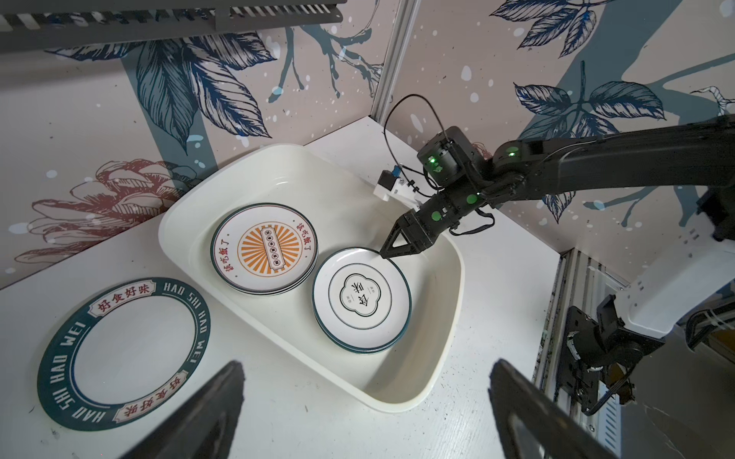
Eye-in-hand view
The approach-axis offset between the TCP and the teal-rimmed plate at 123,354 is 7.1 in.
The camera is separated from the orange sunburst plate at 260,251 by 18.6 in.
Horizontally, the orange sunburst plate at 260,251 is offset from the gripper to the left.
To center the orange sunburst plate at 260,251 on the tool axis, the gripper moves 7.4 in left and 6.6 in down.
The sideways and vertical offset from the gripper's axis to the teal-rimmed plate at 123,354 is 12.8 in left and 8.5 in down.
